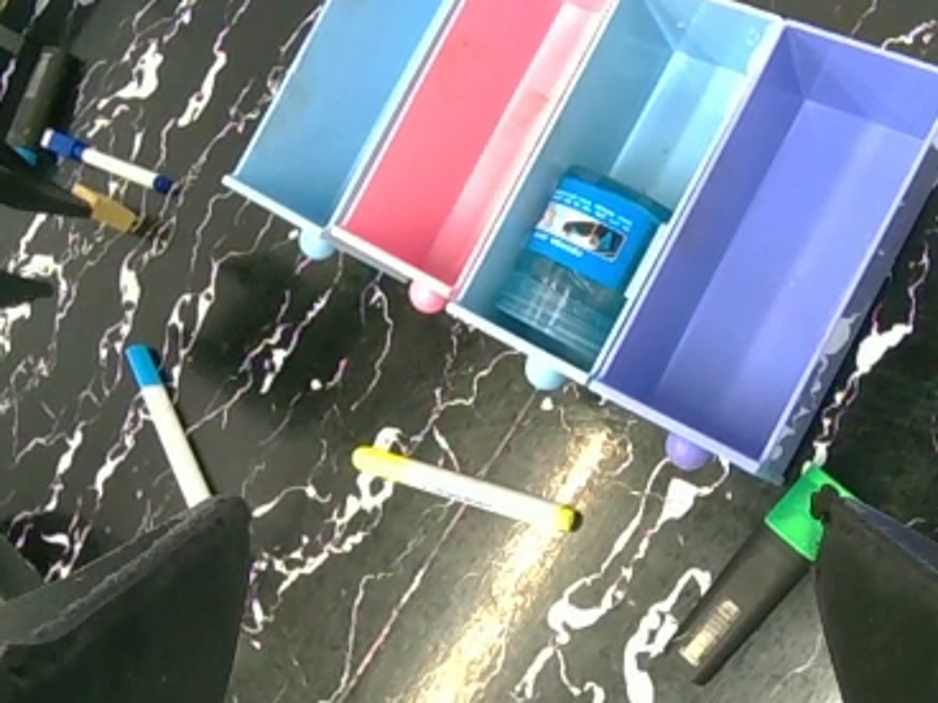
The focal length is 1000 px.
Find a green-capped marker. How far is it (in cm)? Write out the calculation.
Position in the image: (776, 556)
Endpoints: (734, 555), (784, 595)
Size in pixels = √((784 − 734)² + (595 − 555)²) = 64 px
Physical size ≈ 2.6 cm
Depth = focal length × physical size / size in pixels = 1000 × 2.6 / 64 = 40.6 cm
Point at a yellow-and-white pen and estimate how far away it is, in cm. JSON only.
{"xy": [375, 462], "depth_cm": 51.6}
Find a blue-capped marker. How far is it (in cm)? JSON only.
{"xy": [57, 143], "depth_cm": 64.1}
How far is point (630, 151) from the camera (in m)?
0.49
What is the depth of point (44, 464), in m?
0.61
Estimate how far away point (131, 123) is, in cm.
63.5
